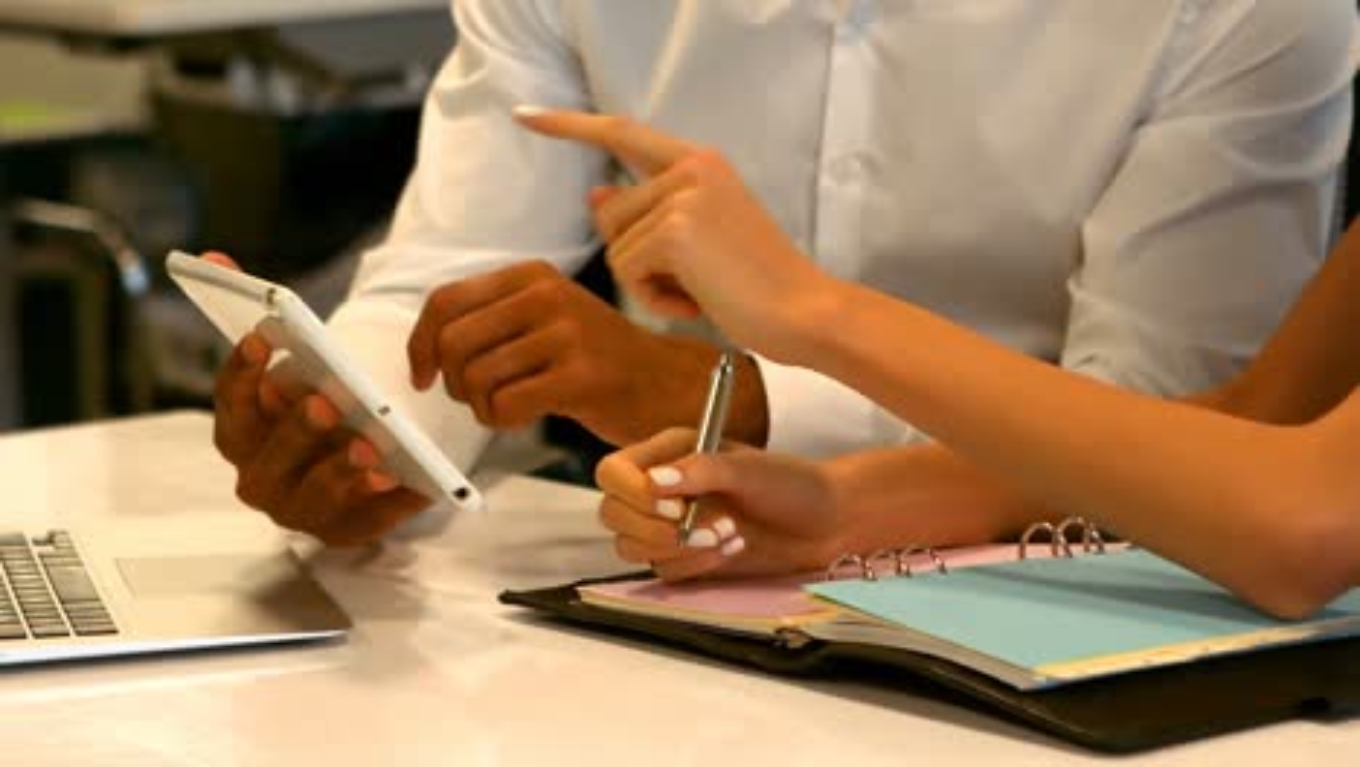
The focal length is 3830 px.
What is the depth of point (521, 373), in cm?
211.9
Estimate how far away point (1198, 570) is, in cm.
188.5
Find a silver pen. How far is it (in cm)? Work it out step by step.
Location: (713, 425)
Edges: (681, 544), (730, 350)
Span in pixels = √((730 − 681)² + (544 − 350)²) = 200 px
Physical span ≈ 10.3 cm
Depth = focal length × physical span / span in pixels = 3830 × 10.3 / 200 = 197.2 cm
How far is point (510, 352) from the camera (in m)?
2.111
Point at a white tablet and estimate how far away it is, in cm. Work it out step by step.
Location: (321, 370)
Edges: (172, 254), (480, 506)
Span in pixels = √((480 − 172)² + (506 − 254)²) = 398 px
Physical span ≈ 20.2 cm
Depth = focal length × physical span / span in pixels = 3830 × 20.2 / 398 = 194.4 cm
